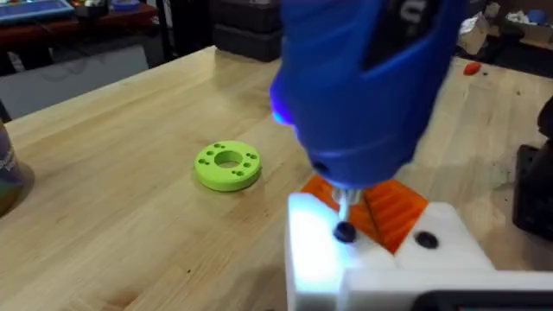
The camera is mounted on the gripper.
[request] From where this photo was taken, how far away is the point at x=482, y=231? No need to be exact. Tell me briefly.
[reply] It's about 37 cm away.
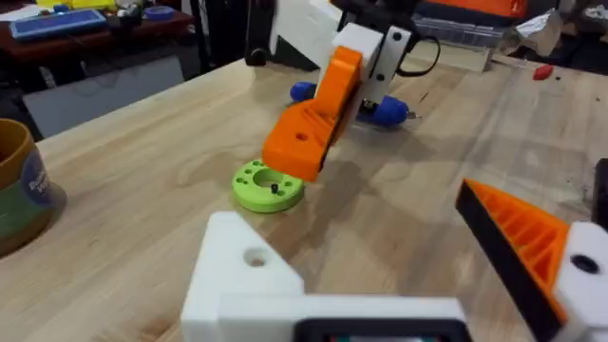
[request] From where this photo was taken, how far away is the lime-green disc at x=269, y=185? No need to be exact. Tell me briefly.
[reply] It's about 45 cm away.
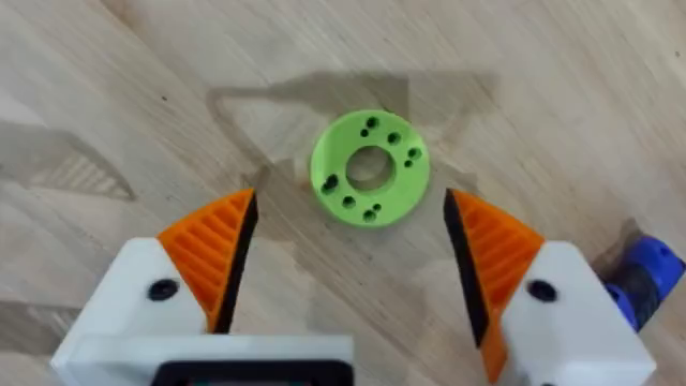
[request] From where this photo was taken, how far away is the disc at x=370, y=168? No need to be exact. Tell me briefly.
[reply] It's about 31 cm away.
